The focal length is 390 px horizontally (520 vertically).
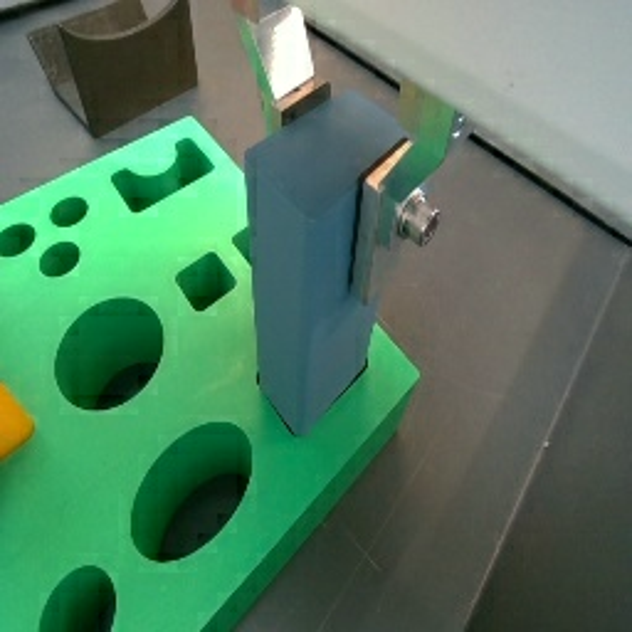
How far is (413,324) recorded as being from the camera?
285mm

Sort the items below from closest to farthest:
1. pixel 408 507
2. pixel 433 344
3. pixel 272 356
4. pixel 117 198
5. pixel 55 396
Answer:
pixel 272 356
pixel 55 396
pixel 408 507
pixel 117 198
pixel 433 344

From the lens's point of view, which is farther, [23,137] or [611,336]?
[23,137]

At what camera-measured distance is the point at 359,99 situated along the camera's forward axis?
0.138 meters

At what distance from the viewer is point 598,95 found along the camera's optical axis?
5.4 cm

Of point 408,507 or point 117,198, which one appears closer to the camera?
point 408,507

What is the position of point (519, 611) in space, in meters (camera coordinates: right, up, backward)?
(0.101, -0.105, -0.183)

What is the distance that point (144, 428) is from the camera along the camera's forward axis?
179 millimetres

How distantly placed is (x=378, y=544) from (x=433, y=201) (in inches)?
9.39

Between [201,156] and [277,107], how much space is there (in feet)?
0.579

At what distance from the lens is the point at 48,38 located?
15.01 inches

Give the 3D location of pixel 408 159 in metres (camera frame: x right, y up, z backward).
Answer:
(0.028, 0.033, -0.107)

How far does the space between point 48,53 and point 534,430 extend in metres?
0.498

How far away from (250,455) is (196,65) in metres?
0.335

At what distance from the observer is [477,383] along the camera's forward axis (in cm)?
26.4

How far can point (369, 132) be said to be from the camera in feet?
0.420

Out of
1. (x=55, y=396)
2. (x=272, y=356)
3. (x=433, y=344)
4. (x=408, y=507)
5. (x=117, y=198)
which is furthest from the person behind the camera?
(x=433, y=344)

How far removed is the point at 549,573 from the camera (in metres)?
0.186

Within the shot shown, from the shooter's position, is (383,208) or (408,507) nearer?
(383,208)

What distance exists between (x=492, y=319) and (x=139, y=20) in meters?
0.431

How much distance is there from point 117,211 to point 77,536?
151mm

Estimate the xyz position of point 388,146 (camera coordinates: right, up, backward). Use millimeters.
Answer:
(26, 42, -124)

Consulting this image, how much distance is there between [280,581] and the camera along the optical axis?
0.648ft
